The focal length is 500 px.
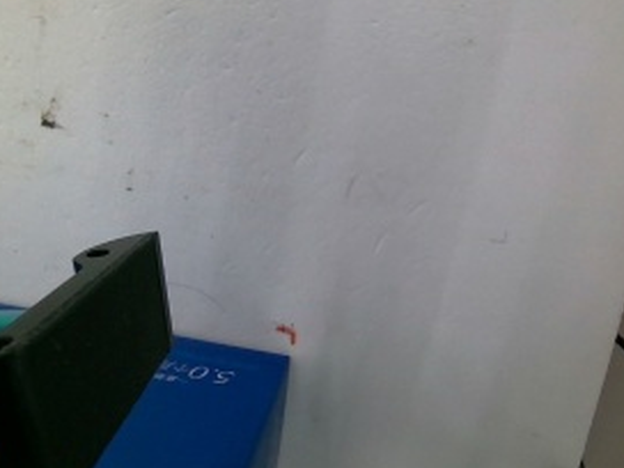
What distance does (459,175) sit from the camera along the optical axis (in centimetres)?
20.3

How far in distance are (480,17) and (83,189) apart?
0.181 m

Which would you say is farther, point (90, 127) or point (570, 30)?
point (90, 127)

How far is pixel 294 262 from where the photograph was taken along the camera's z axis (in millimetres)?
220

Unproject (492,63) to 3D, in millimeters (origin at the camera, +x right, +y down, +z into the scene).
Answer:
(72, -68, 192)

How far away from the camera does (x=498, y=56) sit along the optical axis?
0.192 metres

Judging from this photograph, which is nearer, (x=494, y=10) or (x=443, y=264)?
(x=494, y=10)

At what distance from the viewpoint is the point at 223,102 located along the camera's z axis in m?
0.210

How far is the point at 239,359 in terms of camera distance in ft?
0.727

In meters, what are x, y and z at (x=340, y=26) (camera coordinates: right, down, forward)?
(0.012, -0.082, 0.197)

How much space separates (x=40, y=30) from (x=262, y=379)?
0.169 metres

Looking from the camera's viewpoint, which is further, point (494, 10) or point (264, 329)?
point (264, 329)

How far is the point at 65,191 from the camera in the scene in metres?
0.227

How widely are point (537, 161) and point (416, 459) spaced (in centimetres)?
15.0

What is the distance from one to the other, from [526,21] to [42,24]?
0.195 metres

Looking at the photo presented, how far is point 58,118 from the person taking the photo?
22.1cm

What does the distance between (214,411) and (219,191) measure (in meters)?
0.090

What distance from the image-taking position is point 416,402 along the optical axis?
22.7 centimetres

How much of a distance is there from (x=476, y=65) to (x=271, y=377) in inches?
6.00

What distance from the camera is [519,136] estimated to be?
19.7 centimetres

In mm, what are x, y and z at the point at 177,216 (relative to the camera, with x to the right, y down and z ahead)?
(-58, -7, 223)
